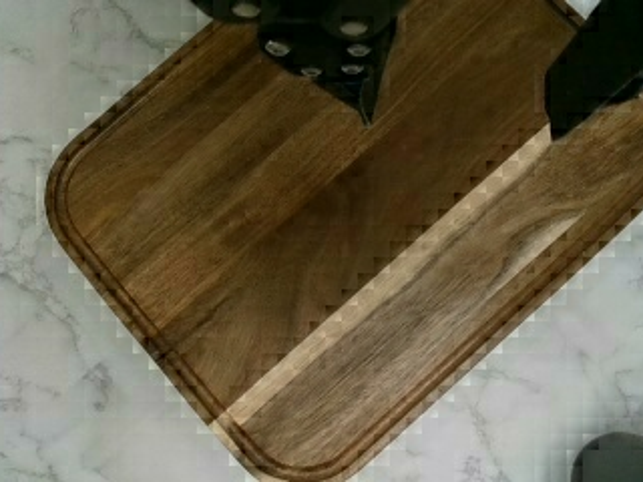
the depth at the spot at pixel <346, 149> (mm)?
450 millimetres.

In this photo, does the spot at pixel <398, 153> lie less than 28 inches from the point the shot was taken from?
Yes.

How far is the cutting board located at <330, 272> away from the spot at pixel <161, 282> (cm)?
12.1 centimetres.

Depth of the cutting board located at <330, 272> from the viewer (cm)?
43.8 centimetres.

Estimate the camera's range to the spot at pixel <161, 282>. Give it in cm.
44.7 centimetres.

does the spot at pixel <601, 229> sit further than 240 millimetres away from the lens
Yes.

